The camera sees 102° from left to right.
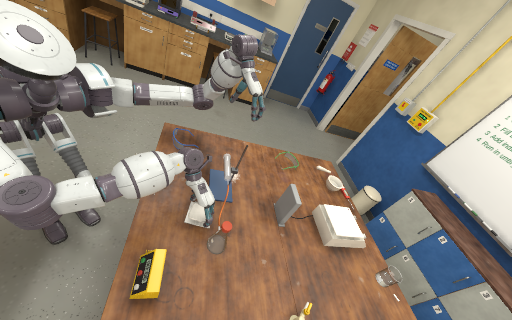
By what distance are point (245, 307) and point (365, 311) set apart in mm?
561

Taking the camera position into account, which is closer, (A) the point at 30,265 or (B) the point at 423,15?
(A) the point at 30,265

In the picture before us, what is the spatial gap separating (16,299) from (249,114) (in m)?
3.215

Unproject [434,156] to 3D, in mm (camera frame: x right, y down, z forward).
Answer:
(1934, -38, 2270)

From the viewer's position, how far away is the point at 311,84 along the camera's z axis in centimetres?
439.7

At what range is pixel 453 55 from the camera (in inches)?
90.77

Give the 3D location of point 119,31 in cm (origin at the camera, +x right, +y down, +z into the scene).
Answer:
(-217.0, -204.3, 333.2)

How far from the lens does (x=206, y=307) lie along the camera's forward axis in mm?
708

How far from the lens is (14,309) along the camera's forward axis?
1130mm

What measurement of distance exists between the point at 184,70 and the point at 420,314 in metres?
4.046

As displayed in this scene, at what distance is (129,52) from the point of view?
3.039 metres

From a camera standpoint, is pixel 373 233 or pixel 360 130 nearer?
pixel 373 233

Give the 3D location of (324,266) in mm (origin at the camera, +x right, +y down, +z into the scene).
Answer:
(327, 509, 1002)

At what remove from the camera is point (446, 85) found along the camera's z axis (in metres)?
2.313

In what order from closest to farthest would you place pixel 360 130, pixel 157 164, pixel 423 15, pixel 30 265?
1. pixel 157 164
2. pixel 30 265
3. pixel 423 15
4. pixel 360 130

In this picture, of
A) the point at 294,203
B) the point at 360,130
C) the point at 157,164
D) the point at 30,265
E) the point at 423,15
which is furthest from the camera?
the point at 360,130

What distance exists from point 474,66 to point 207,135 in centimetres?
274.2

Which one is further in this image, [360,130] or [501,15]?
[360,130]

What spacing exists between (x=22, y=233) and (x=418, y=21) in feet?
14.859

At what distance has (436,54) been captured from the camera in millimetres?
2461

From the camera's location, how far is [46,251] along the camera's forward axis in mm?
1349

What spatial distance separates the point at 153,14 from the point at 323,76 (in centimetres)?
316.1

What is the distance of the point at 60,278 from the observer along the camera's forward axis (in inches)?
50.57
